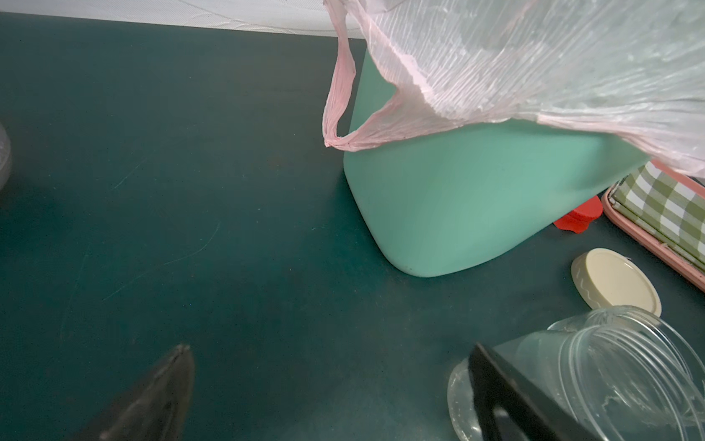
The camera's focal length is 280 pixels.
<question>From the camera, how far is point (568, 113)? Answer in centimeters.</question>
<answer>12.3 centimeters</answer>
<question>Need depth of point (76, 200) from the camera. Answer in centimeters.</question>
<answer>24.8 centimeters</answer>
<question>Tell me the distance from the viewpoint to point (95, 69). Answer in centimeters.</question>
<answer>34.0 centimeters</answer>
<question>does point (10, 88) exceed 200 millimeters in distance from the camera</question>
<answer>yes</answer>
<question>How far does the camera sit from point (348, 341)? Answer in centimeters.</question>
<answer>24.8 centimeters</answer>
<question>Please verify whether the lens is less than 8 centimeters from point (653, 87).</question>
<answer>no</answer>
